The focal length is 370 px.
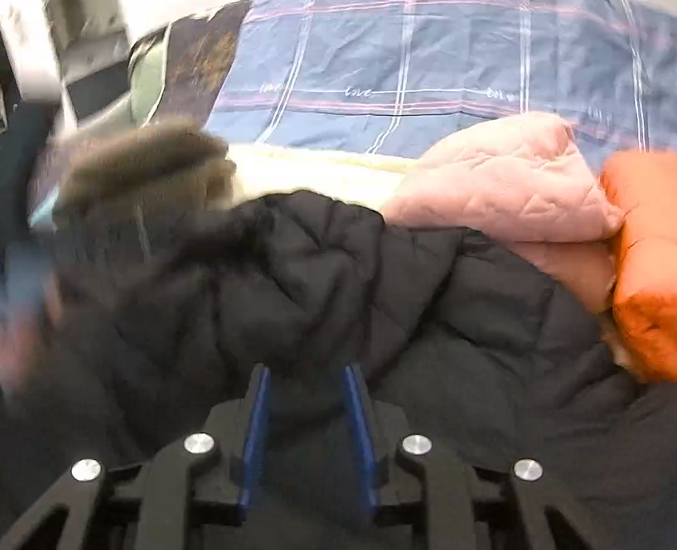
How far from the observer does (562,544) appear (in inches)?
1.94

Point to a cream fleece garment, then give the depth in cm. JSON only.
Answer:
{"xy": [302, 162], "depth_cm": 67.4}

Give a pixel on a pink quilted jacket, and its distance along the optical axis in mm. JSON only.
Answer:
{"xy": [508, 180], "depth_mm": 266}

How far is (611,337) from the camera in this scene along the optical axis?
0.23 m

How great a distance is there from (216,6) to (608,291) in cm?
154.3

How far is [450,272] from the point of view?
0.881 feet

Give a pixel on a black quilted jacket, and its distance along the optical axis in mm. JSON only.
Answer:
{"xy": [454, 319], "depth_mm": 254}

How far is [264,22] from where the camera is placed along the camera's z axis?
38.38 inches

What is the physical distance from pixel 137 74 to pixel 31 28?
2189 mm

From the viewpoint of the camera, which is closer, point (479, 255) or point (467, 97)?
point (479, 255)

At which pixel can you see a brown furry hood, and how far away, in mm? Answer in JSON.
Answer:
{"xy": [145, 162], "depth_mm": 438}

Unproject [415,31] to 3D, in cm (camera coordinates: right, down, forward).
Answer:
(21.4, -63.2, 81.6)

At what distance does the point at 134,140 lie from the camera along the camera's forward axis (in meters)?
0.41

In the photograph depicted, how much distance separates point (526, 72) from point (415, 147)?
35.7cm

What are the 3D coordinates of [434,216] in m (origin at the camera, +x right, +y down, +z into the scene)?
(0.078, -0.048, 0.297)

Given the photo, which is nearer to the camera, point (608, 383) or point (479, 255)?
point (608, 383)

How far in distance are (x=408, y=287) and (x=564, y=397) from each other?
13.6 cm

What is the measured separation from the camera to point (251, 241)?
0.923 ft

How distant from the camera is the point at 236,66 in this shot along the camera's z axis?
40.21 inches

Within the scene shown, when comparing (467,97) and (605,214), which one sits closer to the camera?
(605,214)

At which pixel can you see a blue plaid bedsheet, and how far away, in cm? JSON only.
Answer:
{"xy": [454, 65], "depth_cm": 79.3}

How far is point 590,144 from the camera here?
68.4 cm
